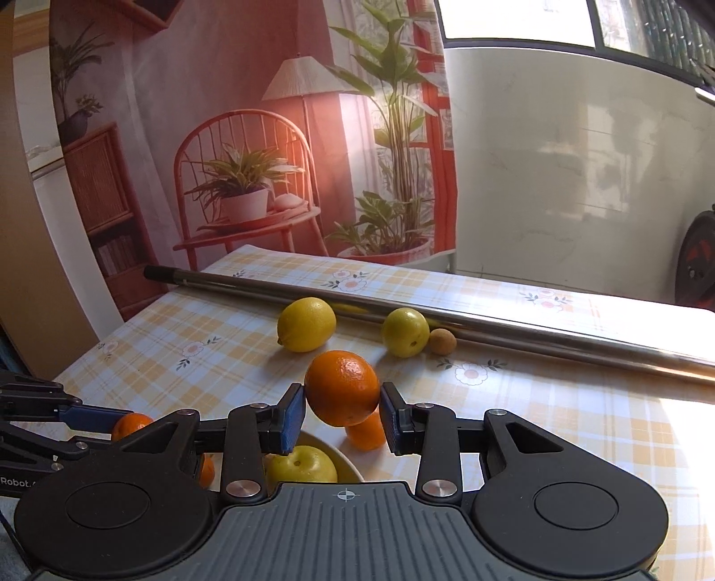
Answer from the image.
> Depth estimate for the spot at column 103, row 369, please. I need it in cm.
37.5 cm
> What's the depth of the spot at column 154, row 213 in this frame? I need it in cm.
84.8 cm
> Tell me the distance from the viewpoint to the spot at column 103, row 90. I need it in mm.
605 mm
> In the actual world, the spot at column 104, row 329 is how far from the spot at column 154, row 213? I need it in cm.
52.2 cm
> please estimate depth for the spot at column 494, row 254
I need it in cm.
131.4 cm
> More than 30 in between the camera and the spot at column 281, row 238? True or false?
True
